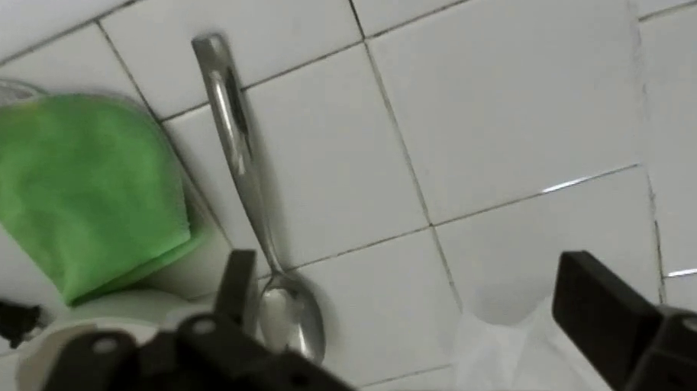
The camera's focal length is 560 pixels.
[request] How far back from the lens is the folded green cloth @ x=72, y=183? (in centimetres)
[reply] 27.4
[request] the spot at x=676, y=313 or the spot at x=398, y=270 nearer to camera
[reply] spot at x=676, y=313
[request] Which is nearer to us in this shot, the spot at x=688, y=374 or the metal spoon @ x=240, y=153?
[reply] spot at x=688, y=374
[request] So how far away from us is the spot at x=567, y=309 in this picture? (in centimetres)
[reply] 15.9
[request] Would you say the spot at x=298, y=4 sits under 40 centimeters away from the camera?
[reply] yep
